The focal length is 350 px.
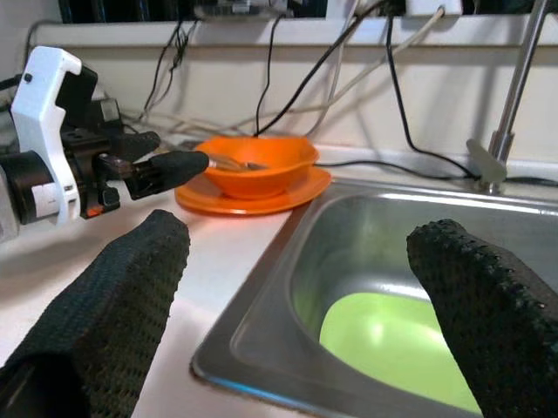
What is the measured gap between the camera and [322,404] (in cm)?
20.3

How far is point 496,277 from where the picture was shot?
0.069 meters

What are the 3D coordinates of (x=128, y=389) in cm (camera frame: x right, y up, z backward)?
(-2.9, -3.6, -6.7)

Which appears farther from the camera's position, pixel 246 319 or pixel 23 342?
pixel 246 319

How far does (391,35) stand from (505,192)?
0.941ft

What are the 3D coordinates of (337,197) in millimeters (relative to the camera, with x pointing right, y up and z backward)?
(85, 13, -506)

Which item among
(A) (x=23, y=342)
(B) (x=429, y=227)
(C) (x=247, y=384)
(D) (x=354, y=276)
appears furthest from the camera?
(D) (x=354, y=276)

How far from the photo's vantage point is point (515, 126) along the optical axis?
527mm

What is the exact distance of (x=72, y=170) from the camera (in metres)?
0.255

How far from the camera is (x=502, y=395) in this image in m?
0.067

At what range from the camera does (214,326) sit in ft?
0.873

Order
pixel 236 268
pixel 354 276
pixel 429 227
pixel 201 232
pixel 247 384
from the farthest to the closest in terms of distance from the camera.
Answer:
pixel 354 276 > pixel 201 232 > pixel 236 268 > pixel 247 384 > pixel 429 227

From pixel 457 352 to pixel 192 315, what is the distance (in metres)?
0.234

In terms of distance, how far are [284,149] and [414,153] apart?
0.731 ft

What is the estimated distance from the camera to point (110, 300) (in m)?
0.061

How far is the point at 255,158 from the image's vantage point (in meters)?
0.554

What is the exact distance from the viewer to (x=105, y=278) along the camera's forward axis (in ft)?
0.216

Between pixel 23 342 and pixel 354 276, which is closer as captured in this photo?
pixel 23 342

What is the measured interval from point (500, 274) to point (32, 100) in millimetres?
285

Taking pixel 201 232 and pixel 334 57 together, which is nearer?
pixel 201 232

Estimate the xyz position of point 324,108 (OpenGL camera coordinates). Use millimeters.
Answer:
(71, 154, -547)

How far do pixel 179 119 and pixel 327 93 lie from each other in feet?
0.991

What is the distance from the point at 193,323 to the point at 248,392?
0.080 metres
